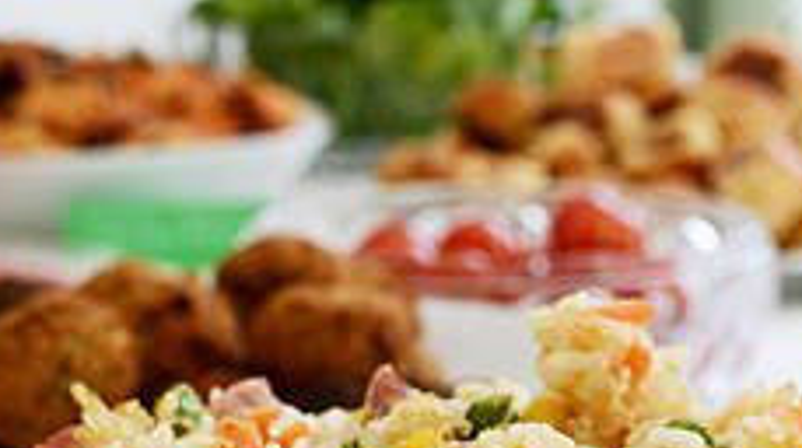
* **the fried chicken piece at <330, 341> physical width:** 0.040 m
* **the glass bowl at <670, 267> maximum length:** 0.141 m
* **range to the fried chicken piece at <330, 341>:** 0.897 m
